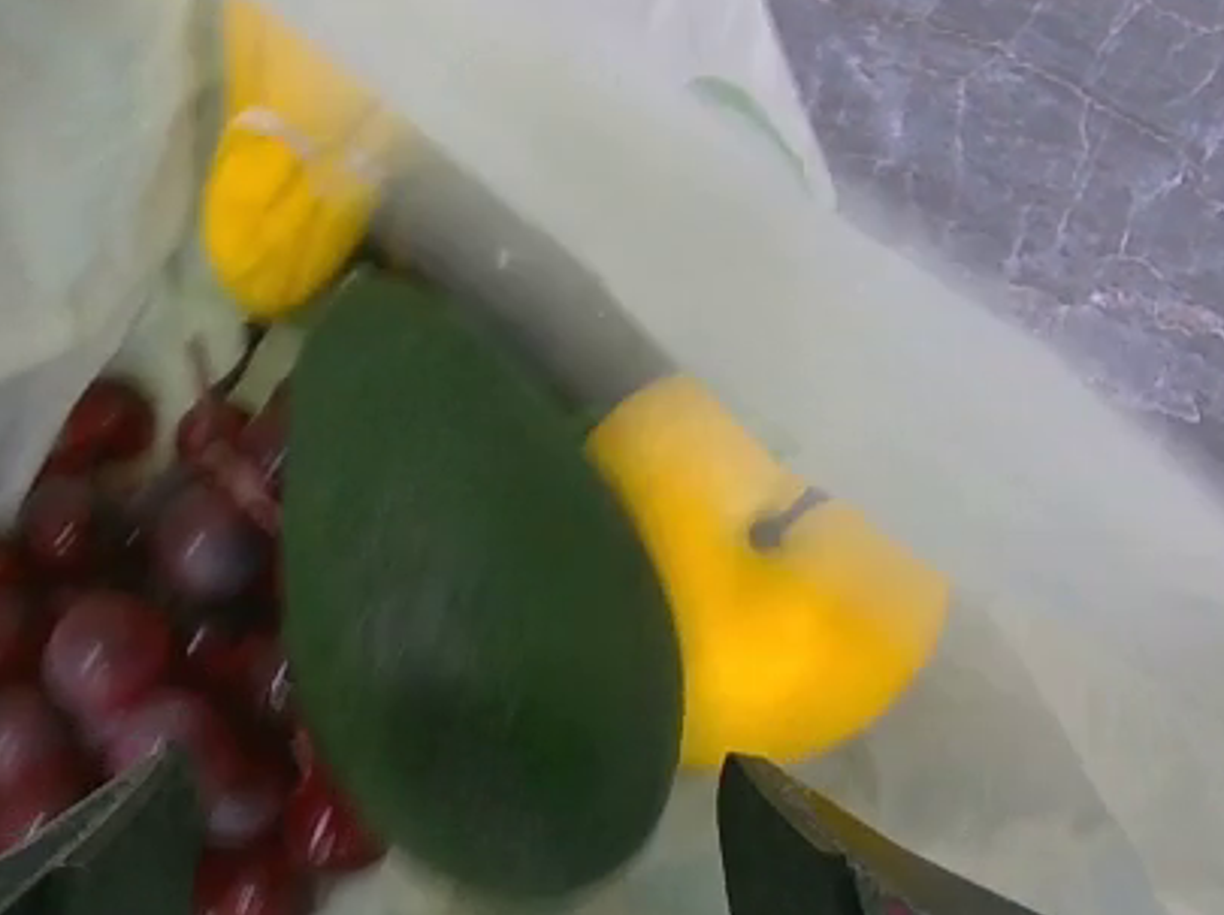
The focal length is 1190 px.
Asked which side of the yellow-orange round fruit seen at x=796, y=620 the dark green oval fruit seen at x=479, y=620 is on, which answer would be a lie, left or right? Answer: right
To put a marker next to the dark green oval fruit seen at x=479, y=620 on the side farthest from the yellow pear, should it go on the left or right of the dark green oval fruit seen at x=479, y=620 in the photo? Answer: right
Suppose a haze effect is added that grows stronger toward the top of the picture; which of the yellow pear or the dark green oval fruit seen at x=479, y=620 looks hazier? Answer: the yellow pear
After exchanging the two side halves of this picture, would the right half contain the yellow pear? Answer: yes
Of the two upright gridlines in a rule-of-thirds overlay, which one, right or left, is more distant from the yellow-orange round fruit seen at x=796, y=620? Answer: left
